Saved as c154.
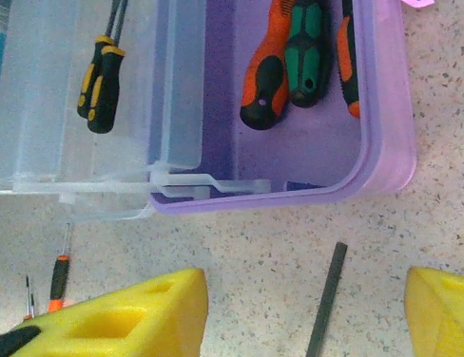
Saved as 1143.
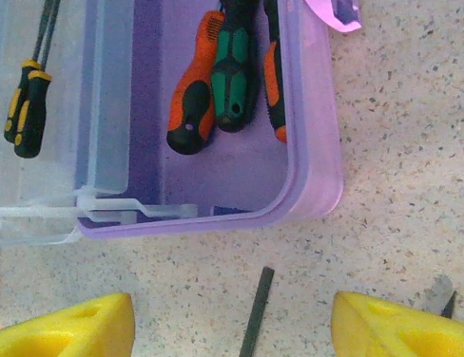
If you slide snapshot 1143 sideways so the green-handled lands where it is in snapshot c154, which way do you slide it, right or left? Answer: right
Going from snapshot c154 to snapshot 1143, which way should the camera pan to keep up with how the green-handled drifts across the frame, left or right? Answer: left
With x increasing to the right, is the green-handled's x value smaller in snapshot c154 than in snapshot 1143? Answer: no
